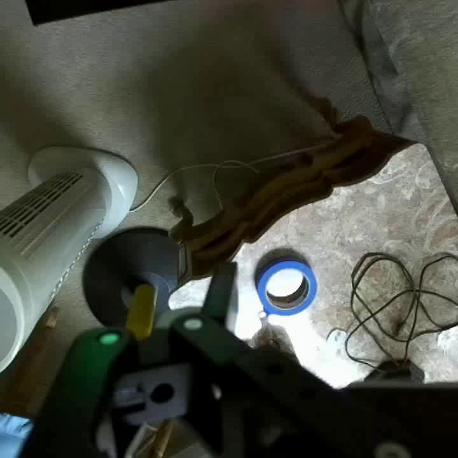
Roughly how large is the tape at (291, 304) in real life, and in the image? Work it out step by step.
Physical size ≈ 10.7 cm
Edge pixels: (256, 287), (317, 287)
Apparent size = 317 - 256 = 61 px
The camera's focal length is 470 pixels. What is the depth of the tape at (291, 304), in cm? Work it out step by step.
Distance from the camera = focal length · physical size / apparent size = 470 · 10.7 / 61 = 82.4 cm
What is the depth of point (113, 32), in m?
1.210
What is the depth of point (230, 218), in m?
0.983
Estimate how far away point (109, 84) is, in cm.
124.7
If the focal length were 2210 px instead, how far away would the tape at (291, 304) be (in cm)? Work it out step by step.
Distance from the camera = focal length · physical size / apparent size = 2210 · 10.7 / 61 = 387.7 cm
